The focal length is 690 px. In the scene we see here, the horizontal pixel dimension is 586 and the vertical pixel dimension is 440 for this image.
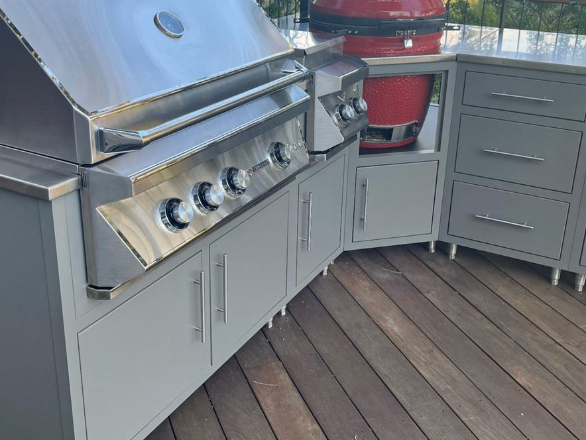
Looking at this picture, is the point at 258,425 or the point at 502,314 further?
the point at 502,314

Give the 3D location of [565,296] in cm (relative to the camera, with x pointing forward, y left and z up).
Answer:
(310, -121, -34)

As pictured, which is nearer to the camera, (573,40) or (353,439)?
(353,439)

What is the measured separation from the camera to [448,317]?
291cm

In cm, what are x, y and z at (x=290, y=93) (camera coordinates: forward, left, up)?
(222, 1, 41)

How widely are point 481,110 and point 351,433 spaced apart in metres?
1.53

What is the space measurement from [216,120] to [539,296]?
1883mm

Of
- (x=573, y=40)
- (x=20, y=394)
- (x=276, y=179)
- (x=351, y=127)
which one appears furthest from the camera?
(x=573, y=40)

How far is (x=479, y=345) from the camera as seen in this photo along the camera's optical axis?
2.74m

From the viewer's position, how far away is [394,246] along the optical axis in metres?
3.47

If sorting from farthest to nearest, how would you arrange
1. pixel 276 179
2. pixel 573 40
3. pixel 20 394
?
1. pixel 573 40
2. pixel 276 179
3. pixel 20 394

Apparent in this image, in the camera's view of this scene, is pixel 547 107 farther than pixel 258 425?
Yes

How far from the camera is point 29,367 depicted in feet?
5.81

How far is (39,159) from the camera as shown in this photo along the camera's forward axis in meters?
1.60

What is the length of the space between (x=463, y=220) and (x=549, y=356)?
782 mm

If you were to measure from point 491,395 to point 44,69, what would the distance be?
1833mm

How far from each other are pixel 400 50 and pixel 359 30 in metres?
0.20

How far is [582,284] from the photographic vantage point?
10.3ft

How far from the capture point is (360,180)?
3.07m

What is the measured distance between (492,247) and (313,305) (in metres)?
0.91

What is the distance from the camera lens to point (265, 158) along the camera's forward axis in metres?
2.14

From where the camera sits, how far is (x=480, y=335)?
280 cm

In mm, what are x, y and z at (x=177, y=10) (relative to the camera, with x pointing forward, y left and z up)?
(1972, 334, 607)
